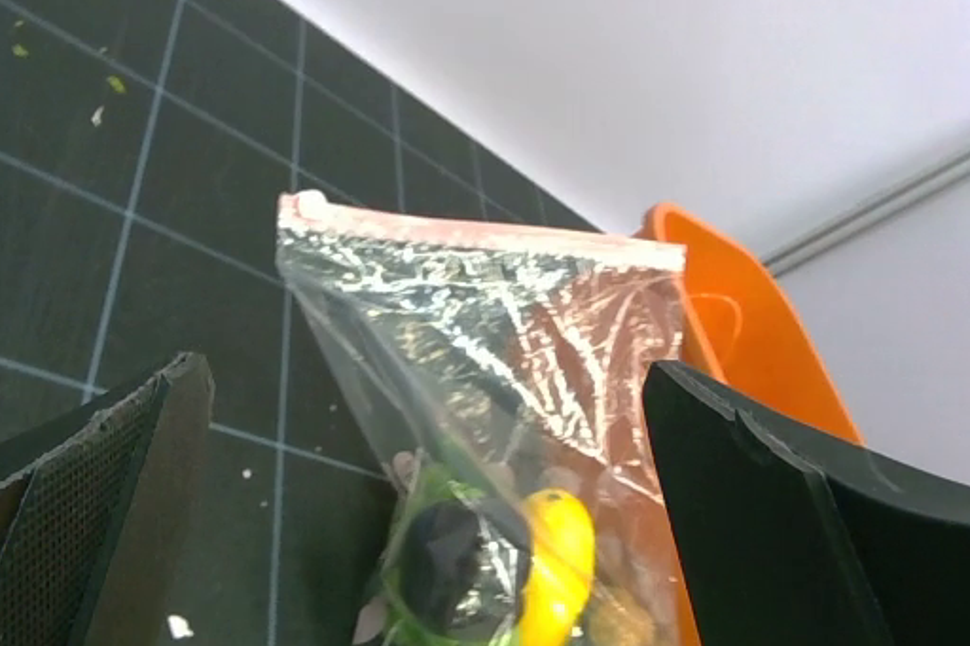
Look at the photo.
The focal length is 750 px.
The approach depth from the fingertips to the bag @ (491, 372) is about 15.6cm.
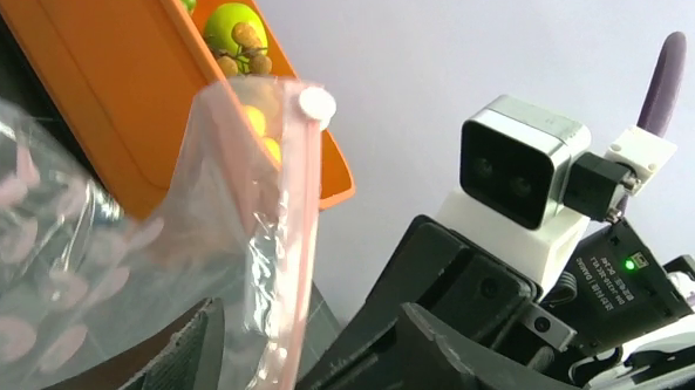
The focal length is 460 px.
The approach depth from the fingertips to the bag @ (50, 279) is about 11.4cm.
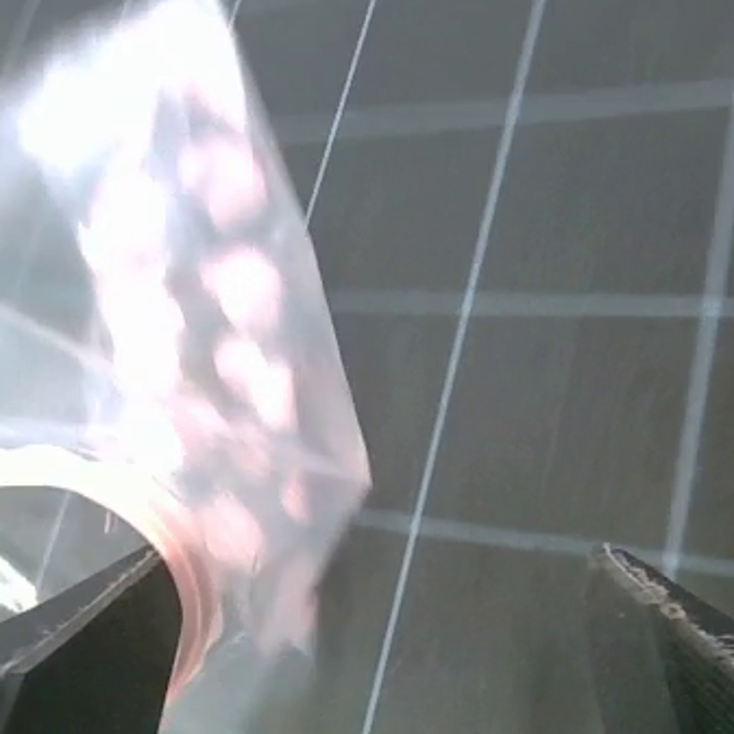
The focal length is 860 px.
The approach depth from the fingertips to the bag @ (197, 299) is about 29.4cm.
